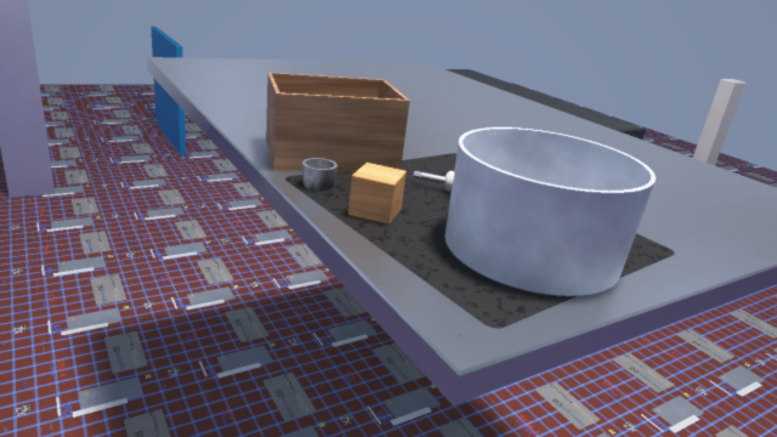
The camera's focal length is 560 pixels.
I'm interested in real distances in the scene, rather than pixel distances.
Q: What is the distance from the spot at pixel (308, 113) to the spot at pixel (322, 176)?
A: 8.3 centimeters
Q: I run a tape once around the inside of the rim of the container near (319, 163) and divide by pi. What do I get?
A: 3.2 centimeters
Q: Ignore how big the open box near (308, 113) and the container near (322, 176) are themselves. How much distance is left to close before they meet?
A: 2.6 centimeters
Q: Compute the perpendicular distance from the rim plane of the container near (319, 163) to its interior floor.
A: 2.2 centimeters
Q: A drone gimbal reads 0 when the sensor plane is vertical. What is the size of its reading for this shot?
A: 24°
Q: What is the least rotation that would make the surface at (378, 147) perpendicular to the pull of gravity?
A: 90°
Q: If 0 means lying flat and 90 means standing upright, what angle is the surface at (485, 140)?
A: 89°
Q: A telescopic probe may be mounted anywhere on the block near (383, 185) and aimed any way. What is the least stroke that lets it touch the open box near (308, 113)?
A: 8.9 centimeters
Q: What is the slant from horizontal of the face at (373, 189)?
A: 90°
